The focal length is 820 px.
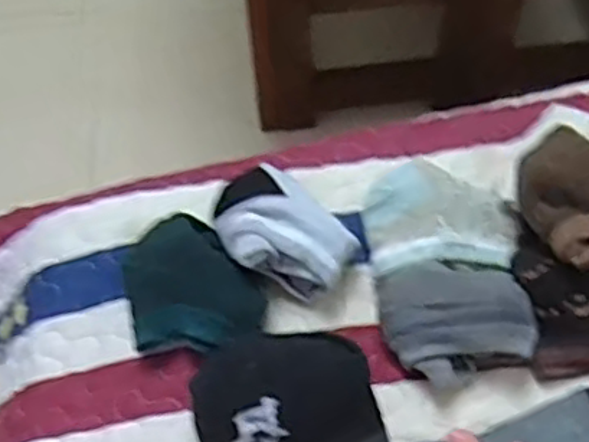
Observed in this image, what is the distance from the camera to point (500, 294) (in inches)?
17.37

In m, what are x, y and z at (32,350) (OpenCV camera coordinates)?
(-0.161, 0.080, 0.504)

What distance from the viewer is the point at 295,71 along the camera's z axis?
0.98 meters

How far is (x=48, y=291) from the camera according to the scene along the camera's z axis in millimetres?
512

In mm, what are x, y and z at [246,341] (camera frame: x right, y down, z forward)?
(-25, 64, 428)

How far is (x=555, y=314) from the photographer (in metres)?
0.44

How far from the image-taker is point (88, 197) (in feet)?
1.74

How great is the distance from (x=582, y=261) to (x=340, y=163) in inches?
6.56

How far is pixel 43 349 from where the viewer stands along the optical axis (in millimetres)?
497

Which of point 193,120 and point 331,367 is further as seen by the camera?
point 193,120

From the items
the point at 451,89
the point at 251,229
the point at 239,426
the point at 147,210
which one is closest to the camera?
the point at 239,426

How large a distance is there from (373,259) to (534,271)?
9.2cm

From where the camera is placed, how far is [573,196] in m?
0.43

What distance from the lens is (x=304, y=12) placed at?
3.050ft

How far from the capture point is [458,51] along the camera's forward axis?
104.7 cm

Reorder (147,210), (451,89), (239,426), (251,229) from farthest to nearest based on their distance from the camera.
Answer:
(451,89) → (147,210) → (251,229) → (239,426)

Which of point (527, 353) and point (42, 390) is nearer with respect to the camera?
point (527, 353)

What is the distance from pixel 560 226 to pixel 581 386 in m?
0.09

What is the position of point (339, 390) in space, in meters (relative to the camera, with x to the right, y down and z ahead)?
(0.023, 0.089, 0.425)

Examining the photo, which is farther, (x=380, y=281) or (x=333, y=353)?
(x=380, y=281)

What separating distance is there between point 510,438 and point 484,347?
2.10 inches

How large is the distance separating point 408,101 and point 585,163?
2.250 feet
